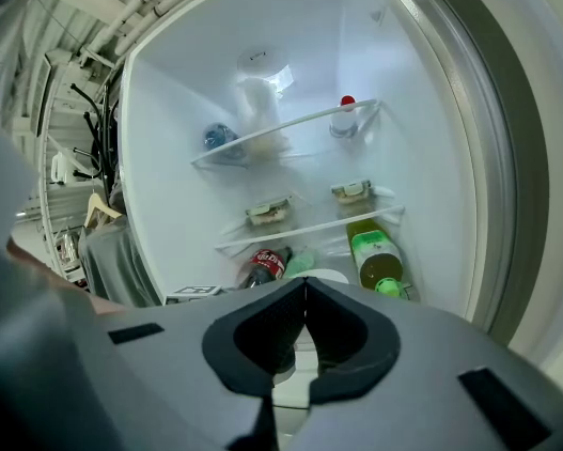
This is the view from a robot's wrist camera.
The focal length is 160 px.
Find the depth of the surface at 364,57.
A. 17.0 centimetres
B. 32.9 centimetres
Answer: A. 17.0 centimetres
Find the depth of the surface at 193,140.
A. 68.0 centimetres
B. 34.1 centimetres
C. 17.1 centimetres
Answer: B. 34.1 centimetres
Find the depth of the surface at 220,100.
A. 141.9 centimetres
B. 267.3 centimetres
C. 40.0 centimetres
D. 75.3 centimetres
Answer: C. 40.0 centimetres
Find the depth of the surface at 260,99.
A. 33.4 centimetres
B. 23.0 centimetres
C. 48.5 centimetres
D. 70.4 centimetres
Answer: A. 33.4 centimetres
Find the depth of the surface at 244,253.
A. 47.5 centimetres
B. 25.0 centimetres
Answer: A. 47.5 centimetres
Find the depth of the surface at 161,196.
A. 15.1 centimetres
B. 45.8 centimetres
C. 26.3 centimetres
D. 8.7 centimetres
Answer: C. 26.3 centimetres
